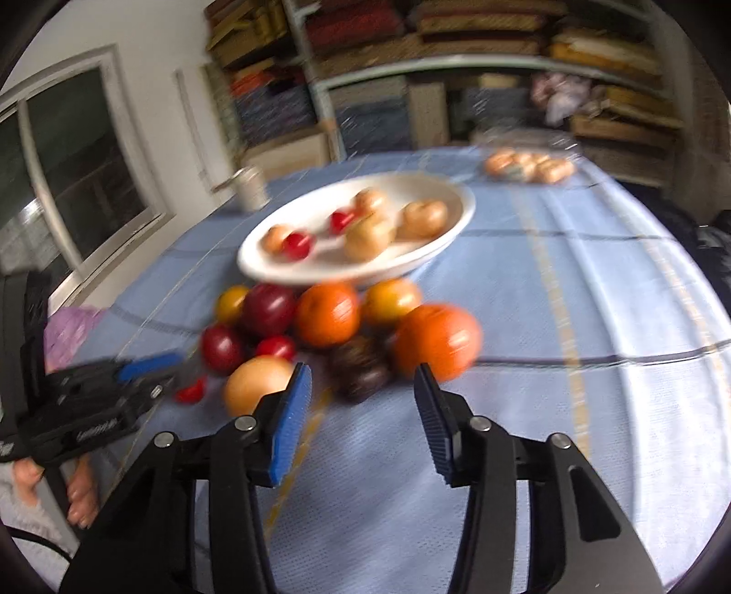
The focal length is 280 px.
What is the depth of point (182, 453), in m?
0.064
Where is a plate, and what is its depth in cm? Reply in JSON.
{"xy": [310, 211], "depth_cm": 38.0}
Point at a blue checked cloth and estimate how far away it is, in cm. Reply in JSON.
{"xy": [369, 506], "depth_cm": 11.2}
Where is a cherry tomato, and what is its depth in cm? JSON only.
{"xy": [298, 244], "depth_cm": 27.8}
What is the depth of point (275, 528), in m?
0.108
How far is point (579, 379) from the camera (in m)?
0.129
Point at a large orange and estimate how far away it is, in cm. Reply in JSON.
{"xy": [440, 335], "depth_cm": 14.0}
